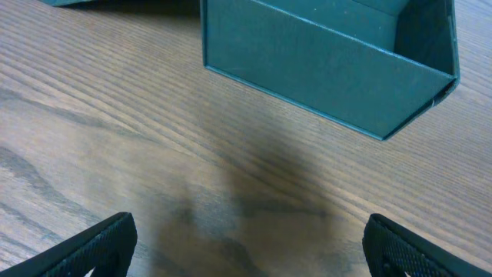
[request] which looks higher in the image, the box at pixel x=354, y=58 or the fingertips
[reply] the box at pixel x=354, y=58
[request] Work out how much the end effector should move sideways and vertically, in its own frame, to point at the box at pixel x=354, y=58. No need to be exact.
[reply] right 73 mm, up 47 mm
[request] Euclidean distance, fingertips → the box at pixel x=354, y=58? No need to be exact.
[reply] 136 mm
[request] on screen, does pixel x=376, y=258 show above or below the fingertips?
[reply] below
